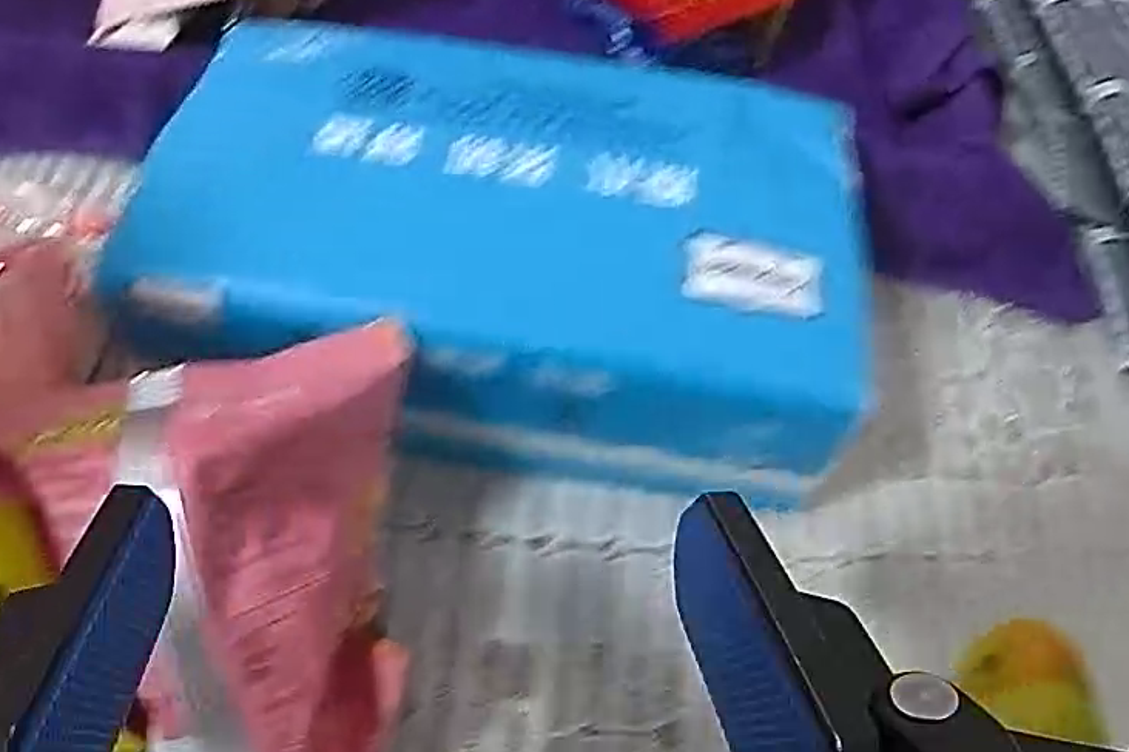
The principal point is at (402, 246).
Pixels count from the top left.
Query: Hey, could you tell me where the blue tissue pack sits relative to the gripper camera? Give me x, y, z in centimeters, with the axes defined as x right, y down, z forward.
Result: (3.7, 0.1, 17.6)
